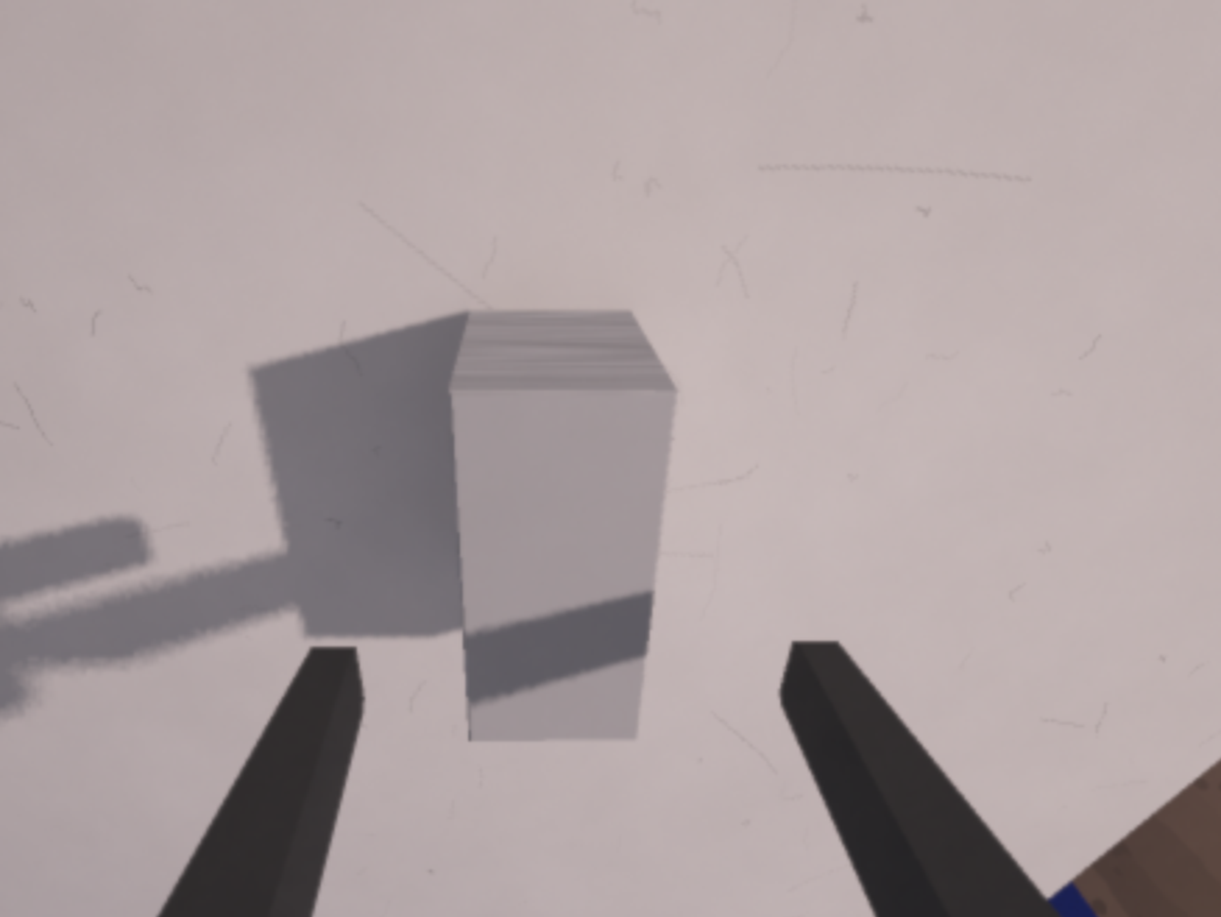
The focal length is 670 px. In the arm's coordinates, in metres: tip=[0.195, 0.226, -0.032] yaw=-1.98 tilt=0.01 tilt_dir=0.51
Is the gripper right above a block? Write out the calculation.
Block: at (558, 519)
Spot straight below the gripper: (567, 596)
Gap right in the image ≈ -0.002 m
Gap up in the image ≈ 0.018 m
Image right, in the arm's axes = (cos(yaw), sin(yaw)) = (cos(-1.98), sin(-1.98)) = (-0.398, -0.917)
Image up, in the arm's axes = (-sin(yaw), cos(yaw)) = (0.917, -0.398)
Move = gap right · image right + gap up · image up = -0.002 · (-0.398, -0.917) + 0.018 · (0.917, -0.398) = (0.017, -0.005) m
New position = tip + move = (0.195, 0.226) + (0.017, -0.005) = (0.212, 0.221) m
Distance to move = √(0.017² + (-0.005)²) = 0.018 m
Lined up (within 0.02 m)? 0.018 < 0.02, so yes
